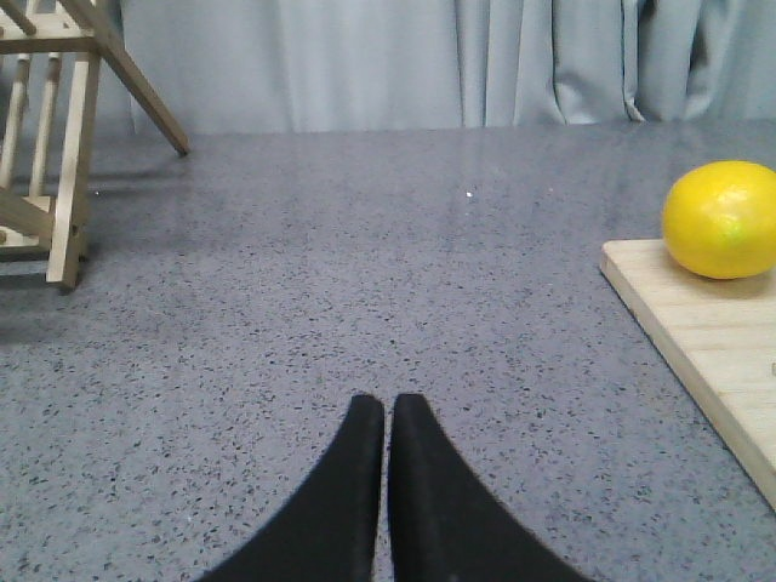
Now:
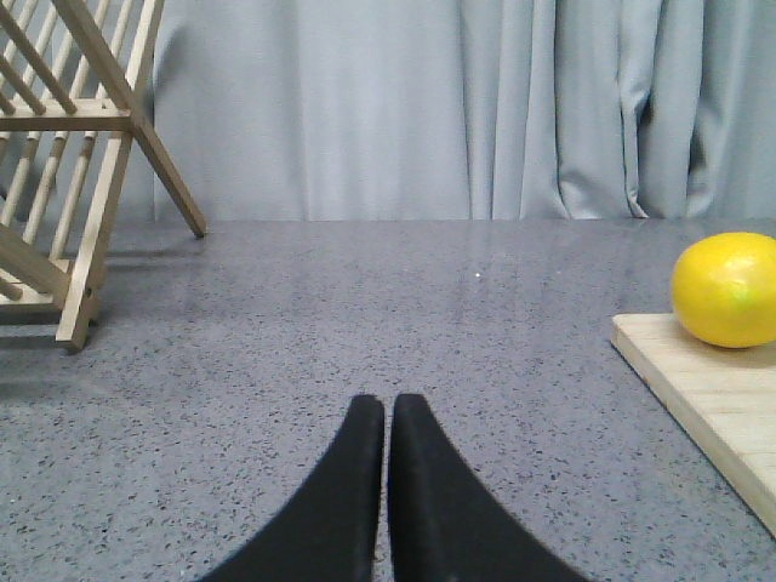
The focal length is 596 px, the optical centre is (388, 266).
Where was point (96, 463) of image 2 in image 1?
[99, 411]
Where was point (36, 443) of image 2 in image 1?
[39, 391]
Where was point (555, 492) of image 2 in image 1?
[541, 431]
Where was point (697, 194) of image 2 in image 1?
[697, 95]
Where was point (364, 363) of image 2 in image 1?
[356, 297]
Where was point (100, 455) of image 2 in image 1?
[102, 402]
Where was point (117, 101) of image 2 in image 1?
[78, 19]
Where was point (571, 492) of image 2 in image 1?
[556, 430]
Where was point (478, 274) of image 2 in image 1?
[469, 194]
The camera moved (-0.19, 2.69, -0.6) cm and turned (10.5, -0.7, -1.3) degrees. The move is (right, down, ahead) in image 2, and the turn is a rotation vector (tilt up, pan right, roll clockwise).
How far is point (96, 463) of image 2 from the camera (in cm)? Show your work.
Match in image 1: (99, 411)
Lens distortion: small
With the camera's turn undone = (99, 411) rotated by (-10.5, 0.7, 1.3) degrees = (85, 525)
Parallax in y = 525 − 463 = 62 px
Pixels from centre = 525 − 266 = 259 px
Depth = (focal length × move down − pixels from centre × move ahead) / parallax = (596 × 2.69 − 259 × (-0.6)) / 62 = (1603.24 − (-155.4)) / 62 = 1758.64 / 62 = 28.4 cm
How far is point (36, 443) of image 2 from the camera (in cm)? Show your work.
Match in image 1: (39, 391)
Lens distortion: small
With the camera's turn undone = (39, 391) rotated by (-10.5, 0.7, 1.3) degrees = (25, 501)
Parallax in y = 501 − 443 = 58 px
Pixels from centre = 501 − 266 = 235 px
Depth = (focal length × move down − pixels from centre × move ahead) / parallax = (596 × 2.69 − 235 × (-0.6)) / 58 = (1603.24 − (-141)) / 58 = 1744.24 / 58 = 30.1 cm
